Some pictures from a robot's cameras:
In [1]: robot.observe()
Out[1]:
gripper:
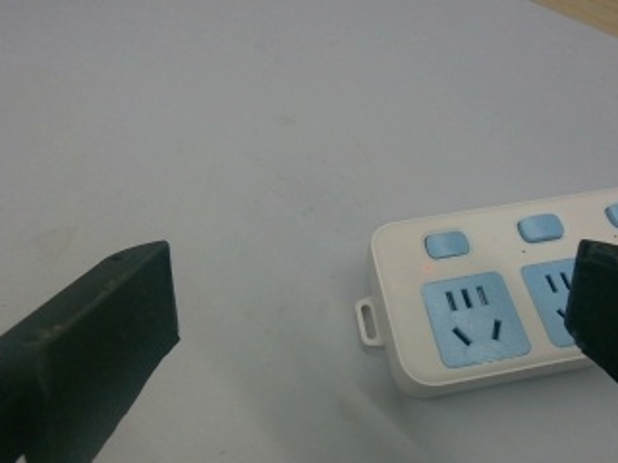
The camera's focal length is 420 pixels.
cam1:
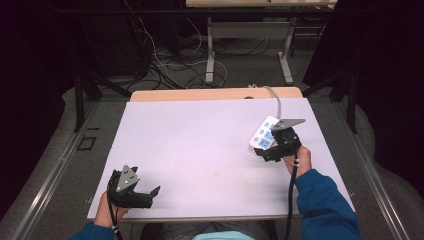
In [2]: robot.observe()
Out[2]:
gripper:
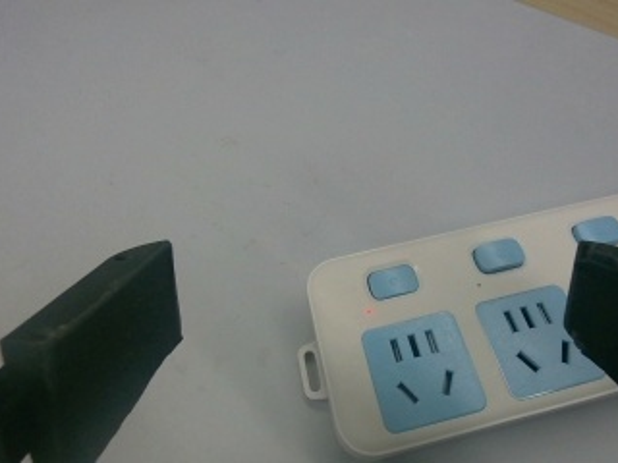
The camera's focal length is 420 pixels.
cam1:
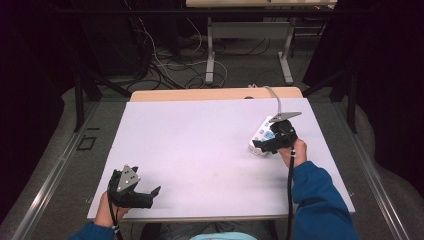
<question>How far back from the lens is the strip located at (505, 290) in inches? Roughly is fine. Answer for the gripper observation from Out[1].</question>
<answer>Estimated at 6 inches.</answer>
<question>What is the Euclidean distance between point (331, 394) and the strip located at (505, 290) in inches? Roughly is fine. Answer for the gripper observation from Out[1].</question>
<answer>approx 3 inches</answer>
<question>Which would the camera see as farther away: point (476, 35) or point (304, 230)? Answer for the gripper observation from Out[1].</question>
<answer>Point (476, 35), by depth.</answer>
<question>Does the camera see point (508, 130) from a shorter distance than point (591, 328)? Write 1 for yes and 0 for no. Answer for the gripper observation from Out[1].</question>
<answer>0</answer>
